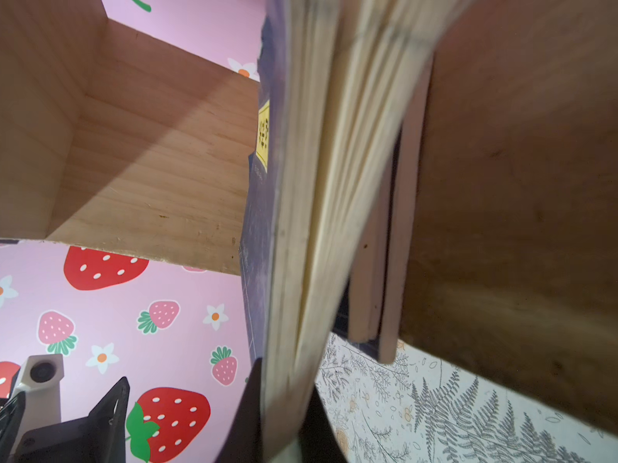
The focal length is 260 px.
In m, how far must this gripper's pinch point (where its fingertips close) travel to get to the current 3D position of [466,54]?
0.134

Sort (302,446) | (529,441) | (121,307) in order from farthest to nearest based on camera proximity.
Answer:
(121,307)
(529,441)
(302,446)

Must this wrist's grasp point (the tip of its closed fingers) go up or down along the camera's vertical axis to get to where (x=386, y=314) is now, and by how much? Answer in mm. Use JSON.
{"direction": "up", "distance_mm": 19}

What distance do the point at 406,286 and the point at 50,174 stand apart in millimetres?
264

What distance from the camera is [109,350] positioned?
557mm

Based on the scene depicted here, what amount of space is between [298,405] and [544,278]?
0.069 meters

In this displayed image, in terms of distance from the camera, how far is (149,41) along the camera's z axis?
0.239m

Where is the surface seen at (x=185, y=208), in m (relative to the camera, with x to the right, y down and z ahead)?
(-0.125, -0.022, 0.248)

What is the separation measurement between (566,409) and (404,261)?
0.057 m

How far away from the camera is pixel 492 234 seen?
0.086 m

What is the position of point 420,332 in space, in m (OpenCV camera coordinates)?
(0.040, 0.035, 0.101)

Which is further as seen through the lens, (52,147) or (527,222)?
(52,147)

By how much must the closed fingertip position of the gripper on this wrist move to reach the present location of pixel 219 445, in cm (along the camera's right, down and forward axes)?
(-22.5, 46.7, 56.2)

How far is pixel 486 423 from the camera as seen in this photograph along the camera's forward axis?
0.906 feet

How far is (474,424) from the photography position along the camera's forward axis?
0.932 ft

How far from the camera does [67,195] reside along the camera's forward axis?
20.2cm

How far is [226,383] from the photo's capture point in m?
0.669

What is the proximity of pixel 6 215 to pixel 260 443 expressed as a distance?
21.2 cm

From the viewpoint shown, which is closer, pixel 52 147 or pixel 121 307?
pixel 52 147

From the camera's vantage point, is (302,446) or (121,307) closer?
(302,446)

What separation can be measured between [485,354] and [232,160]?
256 millimetres

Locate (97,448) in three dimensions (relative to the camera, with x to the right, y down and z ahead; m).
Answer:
(-0.174, 0.166, 0.197)

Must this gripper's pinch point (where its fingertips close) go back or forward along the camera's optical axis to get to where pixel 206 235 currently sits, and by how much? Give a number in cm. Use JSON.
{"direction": "forward", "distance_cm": 16.1}

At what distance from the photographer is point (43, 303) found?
505 mm

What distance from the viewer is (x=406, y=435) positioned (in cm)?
34.8

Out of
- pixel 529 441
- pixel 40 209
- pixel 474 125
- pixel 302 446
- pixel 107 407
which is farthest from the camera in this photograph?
pixel 529 441

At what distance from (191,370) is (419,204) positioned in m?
0.708
